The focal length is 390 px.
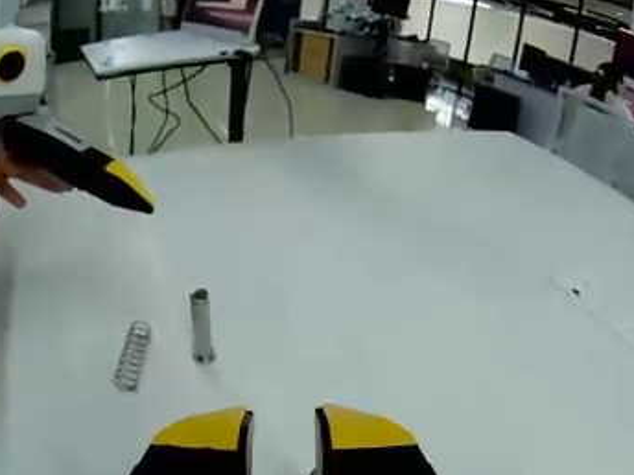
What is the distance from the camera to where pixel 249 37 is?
563 mm

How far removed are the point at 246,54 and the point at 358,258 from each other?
384 mm

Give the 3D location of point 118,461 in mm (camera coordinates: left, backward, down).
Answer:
(109, -174, 129)

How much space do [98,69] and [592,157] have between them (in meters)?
1.156

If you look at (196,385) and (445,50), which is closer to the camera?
(196,385)

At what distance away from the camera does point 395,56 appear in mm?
4709

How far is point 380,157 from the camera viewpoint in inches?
25.68

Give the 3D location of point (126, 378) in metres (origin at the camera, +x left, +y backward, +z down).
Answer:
(0.122, -0.221, 0.093)

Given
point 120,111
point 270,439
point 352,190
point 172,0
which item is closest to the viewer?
point 270,439

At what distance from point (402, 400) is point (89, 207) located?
1.282 ft

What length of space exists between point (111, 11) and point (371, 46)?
137.22 inches

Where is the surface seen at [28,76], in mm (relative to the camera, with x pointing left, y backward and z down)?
(192, -196, -112)

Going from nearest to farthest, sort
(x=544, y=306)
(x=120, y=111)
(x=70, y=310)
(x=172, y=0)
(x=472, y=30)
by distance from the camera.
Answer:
(x=70, y=310) → (x=544, y=306) → (x=120, y=111) → (x=172, y=0) → (x=472, y=30)

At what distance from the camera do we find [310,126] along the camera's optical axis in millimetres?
3321

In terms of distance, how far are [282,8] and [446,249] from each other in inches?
224.73

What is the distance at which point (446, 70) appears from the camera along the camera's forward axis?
16.344 ft

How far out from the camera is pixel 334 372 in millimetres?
261

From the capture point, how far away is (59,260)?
0.313m

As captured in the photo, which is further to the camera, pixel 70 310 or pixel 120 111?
pixel 120 111

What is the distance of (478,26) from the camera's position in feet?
15.463

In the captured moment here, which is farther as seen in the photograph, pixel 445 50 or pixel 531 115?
pixel 445 50

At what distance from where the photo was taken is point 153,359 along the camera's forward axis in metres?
0.244

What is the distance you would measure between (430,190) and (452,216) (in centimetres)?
7.5
